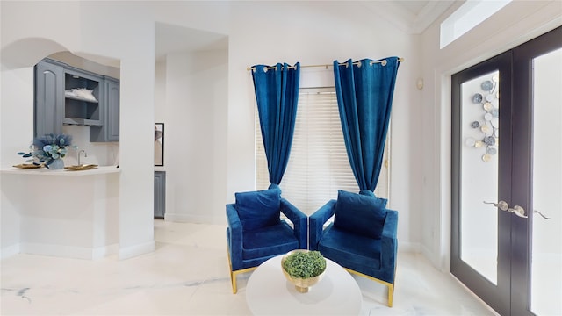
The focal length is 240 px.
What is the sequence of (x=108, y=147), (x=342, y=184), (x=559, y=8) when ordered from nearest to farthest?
1. (x=559, y=8)
2. (x=342, y=184)
3. (x=108, y=147)

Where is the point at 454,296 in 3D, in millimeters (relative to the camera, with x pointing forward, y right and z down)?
(2064, 1522, 1214)

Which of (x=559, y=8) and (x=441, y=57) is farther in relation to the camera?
(x=441, y=57)

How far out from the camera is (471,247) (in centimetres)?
218

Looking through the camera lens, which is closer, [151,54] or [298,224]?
[298,224]

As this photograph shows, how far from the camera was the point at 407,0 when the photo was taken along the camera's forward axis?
2.75 m

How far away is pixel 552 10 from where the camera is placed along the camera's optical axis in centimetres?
137

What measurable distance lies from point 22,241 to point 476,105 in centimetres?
513

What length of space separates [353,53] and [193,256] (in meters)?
3.18

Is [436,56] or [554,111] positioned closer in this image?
[554,111]

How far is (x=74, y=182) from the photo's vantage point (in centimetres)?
269

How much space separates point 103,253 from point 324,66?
3482 mm

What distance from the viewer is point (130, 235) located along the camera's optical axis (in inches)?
108

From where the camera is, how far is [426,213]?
2.83 meters

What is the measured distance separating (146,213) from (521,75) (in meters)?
3.75

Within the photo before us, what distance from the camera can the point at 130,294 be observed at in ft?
6.74

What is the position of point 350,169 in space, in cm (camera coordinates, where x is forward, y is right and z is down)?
(305, 91, 15)

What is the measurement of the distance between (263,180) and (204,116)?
159 cm

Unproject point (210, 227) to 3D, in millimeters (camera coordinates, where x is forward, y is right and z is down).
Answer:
(3760, -1130, 1116)

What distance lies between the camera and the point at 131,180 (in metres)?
2.74

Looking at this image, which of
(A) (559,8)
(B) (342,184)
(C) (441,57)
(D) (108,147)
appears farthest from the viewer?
(D) (108,147)

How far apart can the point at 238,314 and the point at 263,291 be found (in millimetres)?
590

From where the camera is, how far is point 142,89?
9.07 feet
